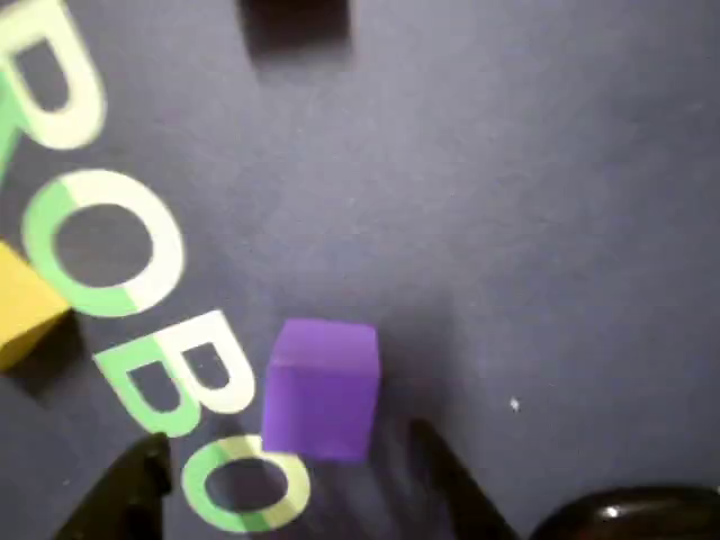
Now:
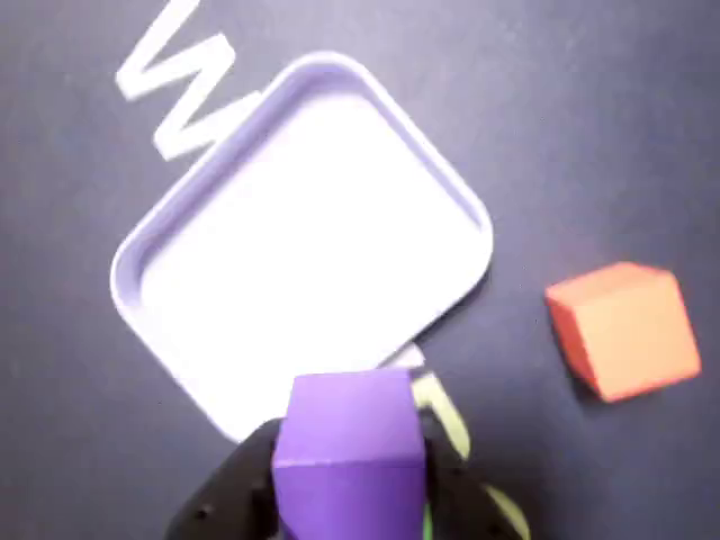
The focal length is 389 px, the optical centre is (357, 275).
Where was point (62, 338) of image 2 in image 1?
out of view
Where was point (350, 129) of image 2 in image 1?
out of view
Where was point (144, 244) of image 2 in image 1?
out of view
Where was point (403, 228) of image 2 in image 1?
out of view
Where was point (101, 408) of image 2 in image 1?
out of view
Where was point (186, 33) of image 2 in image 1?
out of view
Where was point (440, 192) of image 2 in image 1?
out of view
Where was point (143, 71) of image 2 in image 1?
out of view
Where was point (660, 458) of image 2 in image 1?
[501, 141]
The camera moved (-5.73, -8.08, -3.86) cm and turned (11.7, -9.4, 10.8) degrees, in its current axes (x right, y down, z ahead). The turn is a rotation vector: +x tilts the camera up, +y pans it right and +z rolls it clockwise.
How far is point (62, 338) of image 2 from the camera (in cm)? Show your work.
Match in image 1: out of view, so can't triangulate
Depth: about 15.2 cm
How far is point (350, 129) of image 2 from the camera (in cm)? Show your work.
Match in image 1: out of view, so can't triangulate
Depth: about 12.8 cm
